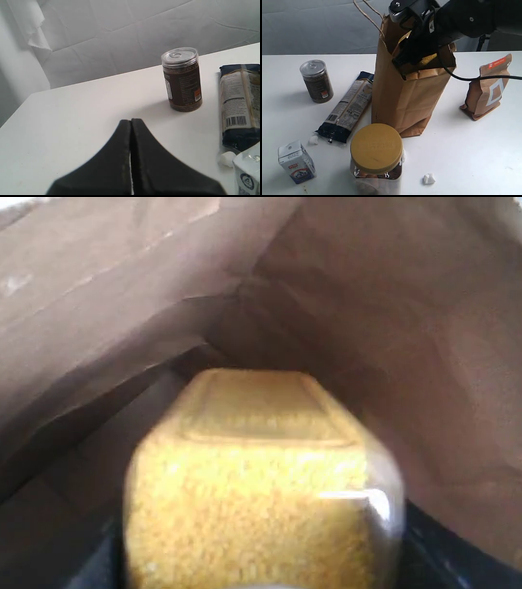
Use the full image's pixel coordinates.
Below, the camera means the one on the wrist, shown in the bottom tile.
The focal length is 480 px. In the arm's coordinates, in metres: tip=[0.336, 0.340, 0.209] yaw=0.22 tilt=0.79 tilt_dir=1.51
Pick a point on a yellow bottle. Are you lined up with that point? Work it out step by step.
Yellow bottle: at (260, 515)
Spot straight below the gripper: (259, 543)
Offset right in the image ≈ -0.012 m
Offset up in the image ≈ 0.000 m
Image right, in the arm's axes = (cos(yaw), sin(yaw)) = (cos(0.22), sin(0.22)) = (0.976, 0.218)
Image up, in the arm's axes = (-sin(yaw), cos(yaw)) = (-0.218, 0.976)
Move = offset right · image right + offset up · image up = -0.012 · (0.976, 0.218) + 0.000 · (-0.218, 0.976) = (-0.012, -0.003) m
Goal = tip + move = (0.336, 0.340) + (-0.012, -0.003) = (0.324, 0.337) m
Distance to move = √((-0.012)² + (-0.003)²) = 0.012 m
Lined up (within 0.02 m)? 0.012 < 0.02, so yes
